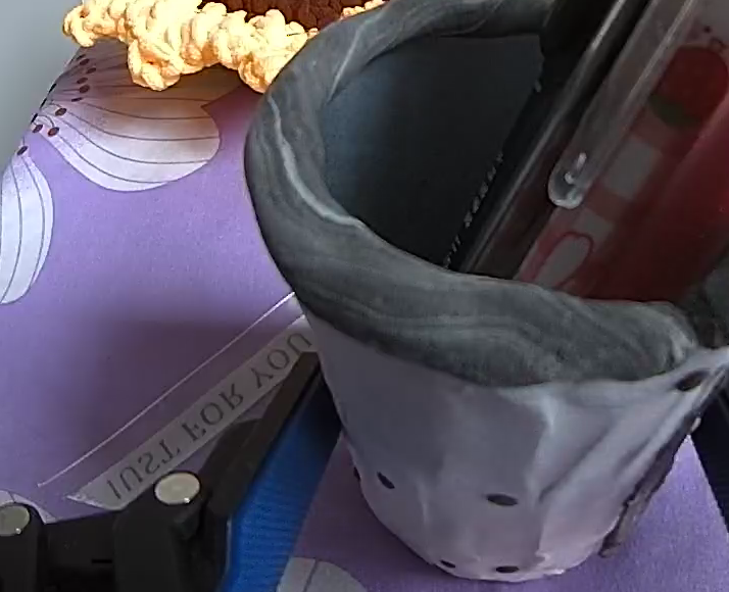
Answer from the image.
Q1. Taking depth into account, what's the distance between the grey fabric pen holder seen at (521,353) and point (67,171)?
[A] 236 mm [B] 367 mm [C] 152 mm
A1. [A] 236 mm

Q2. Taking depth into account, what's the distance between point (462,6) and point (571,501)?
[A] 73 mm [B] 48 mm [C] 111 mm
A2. [A] 73 mm

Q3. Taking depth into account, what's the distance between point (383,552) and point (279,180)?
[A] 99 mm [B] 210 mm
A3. [A] 99 mm

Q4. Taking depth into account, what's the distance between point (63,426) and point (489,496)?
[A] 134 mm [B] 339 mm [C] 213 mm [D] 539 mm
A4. [A] 134 mm

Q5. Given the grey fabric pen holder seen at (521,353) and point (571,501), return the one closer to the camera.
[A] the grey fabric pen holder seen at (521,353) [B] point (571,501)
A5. [A] the grey fabric pen holder seen at (521,353)

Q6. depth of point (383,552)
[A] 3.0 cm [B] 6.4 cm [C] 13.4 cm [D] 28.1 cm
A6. [C] 13.4 cm

